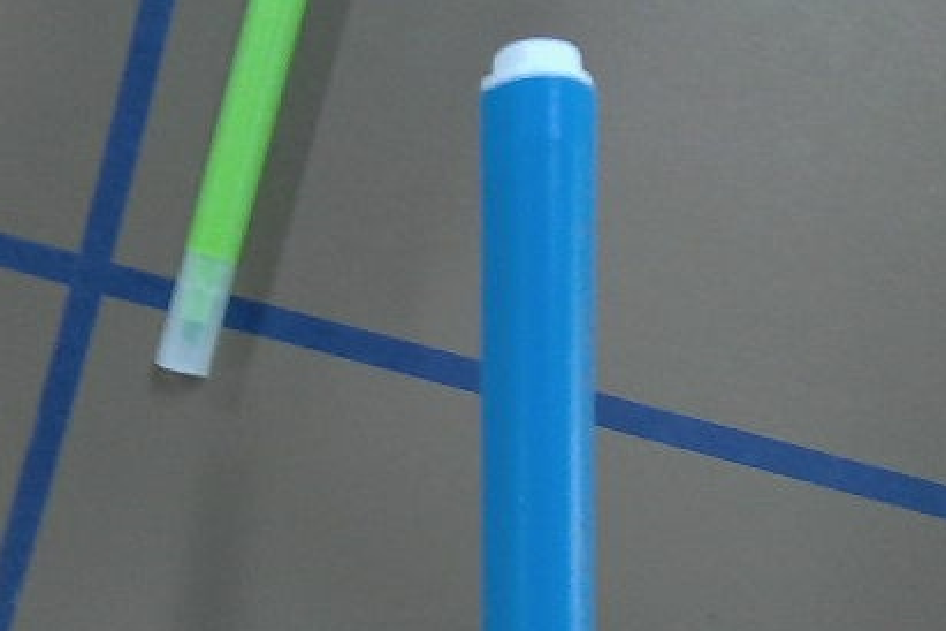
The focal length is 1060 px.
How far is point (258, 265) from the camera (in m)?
0.32
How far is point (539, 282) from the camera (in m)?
0.12
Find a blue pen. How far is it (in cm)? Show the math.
Pixel: (537, 90)
Endpoints: (484, 505), (592, 505)
Apparent size = 592 - 484 = 108 px
Physical size ~ 1.3 cm
Distance = focal length * physical size / apparent size = 1060 * 1.3 / 108 = 12.8 cm
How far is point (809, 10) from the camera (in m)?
0.31
